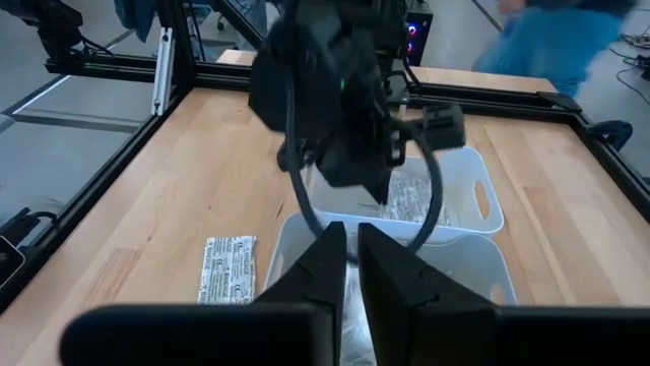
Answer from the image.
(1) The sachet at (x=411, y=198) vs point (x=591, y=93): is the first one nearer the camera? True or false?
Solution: true
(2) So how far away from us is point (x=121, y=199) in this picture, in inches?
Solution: Roughly 16.4 in from the viewpoint.
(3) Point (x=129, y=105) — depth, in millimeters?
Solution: I'd estimate 2118 mm.
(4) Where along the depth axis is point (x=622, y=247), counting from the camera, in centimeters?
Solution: Close to 39.8 cm.
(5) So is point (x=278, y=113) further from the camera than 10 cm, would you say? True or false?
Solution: true
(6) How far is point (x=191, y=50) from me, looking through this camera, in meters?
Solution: Point (x=191, y=50) sits about 0.606 m away.
